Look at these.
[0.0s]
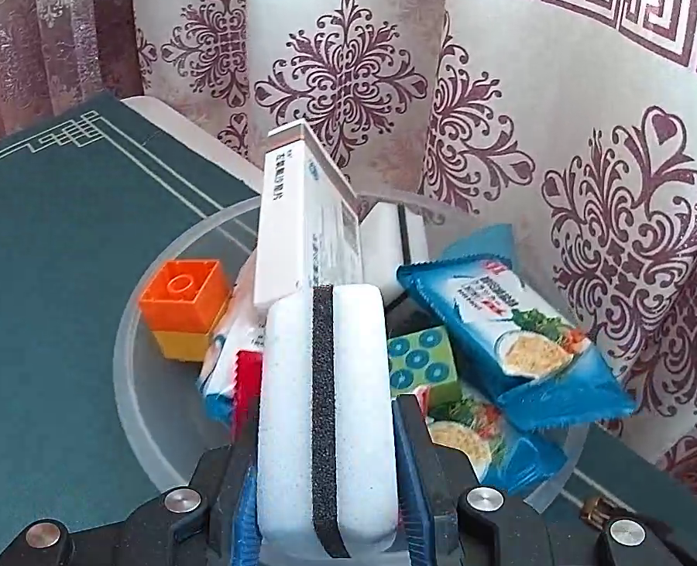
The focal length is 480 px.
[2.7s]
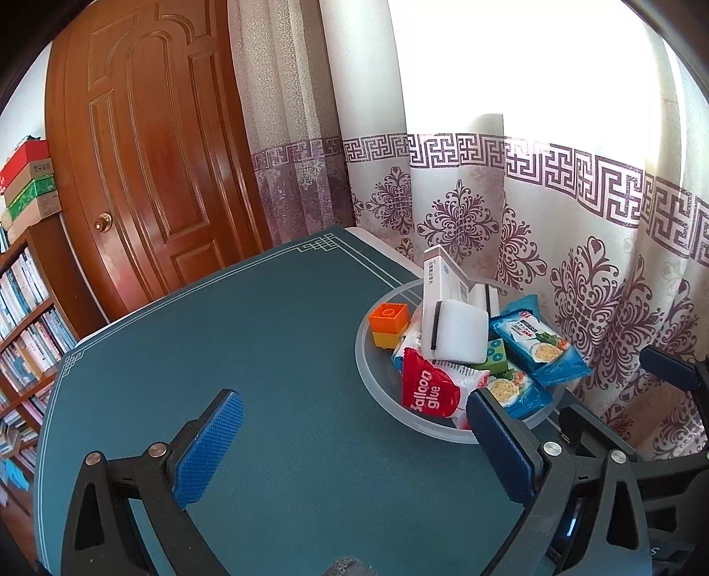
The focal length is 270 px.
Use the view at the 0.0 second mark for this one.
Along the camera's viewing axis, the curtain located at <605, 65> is 6.7 inches out.
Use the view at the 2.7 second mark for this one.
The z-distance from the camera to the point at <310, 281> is 17.2 inches.
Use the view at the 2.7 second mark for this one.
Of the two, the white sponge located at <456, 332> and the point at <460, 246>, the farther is the point at <460, 246>.
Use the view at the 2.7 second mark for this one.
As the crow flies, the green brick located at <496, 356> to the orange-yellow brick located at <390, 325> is 4.2 inches.
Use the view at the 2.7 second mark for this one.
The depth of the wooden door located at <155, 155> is 24.9 inches.
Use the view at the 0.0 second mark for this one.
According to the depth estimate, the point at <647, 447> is 8.3 inches from the camera.
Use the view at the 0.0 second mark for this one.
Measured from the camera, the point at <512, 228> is 10.2 inches away.
